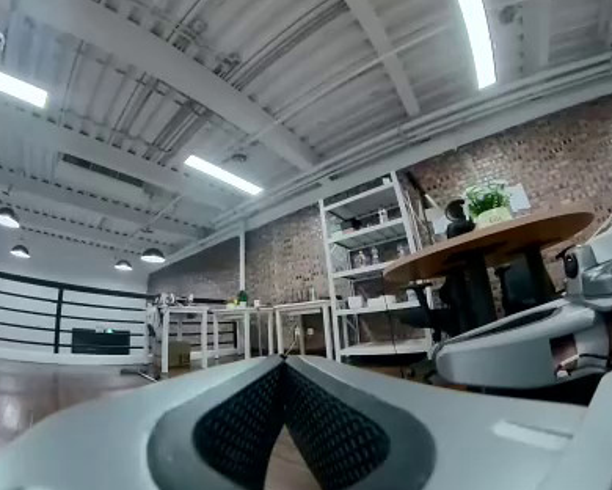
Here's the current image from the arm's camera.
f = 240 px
Query: How far from the camera would you say the point at (262, 352) is?
Result: 3.89 meters
Query: Need to know the nearer one: the point at (126, 127) or the point at (264, 65).
Result: The point at (264, 65)
Query: What is the distance between the camera and the point at (418, 267)?
Result: 0.97 meters
Query: How far into the scene is the point at (350, 259), counting from the camera?
Result: 3.32 meters
Query: So how far away from us is the point at (487, 117) in this picture?
Result: 2.49 meters
Query: How far apart, point to point, are the point at (264, 65) and the point at (190, 215)?
Result: 3.63 meters
Query: how far is it the point at (262, 352) to the point at (126, 127)
Result: 4.09 meters
